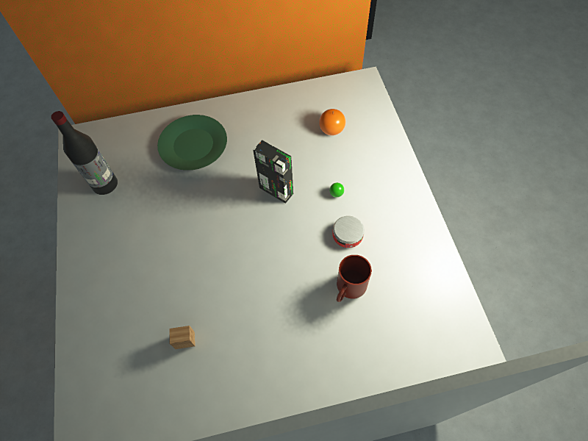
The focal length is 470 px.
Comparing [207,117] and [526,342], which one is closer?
[207,117]

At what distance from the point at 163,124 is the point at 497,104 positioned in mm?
1931

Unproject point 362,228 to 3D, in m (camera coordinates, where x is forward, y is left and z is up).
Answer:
(1.262, -0.185, -0.021)

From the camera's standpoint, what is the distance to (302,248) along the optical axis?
1.278m

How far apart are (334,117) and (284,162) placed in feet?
0.988

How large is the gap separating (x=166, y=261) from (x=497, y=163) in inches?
72.62

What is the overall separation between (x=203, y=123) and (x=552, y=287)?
5.475ft

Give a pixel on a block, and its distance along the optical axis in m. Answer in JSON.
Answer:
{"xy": [181, 337], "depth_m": 1.112}

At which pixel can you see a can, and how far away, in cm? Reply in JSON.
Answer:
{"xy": [348, 231], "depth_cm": 125.8}

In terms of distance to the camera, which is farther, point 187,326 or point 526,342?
point 526,342

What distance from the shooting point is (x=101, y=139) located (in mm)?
1479

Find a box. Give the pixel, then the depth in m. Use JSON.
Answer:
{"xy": [274, 170], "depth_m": 1.230}

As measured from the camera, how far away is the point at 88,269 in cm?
126.6

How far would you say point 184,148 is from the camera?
57.00 inches

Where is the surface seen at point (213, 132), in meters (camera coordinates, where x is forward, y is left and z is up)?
(1.468, 0.252, 0.275)

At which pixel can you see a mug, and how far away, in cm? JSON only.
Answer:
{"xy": [353, 274], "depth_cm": 123.2}

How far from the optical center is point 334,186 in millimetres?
1321

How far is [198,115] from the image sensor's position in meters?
1.492

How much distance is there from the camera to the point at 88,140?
4.023 ft

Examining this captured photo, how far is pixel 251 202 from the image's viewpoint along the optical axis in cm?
135.2

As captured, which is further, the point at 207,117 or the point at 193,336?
the point at 207,117
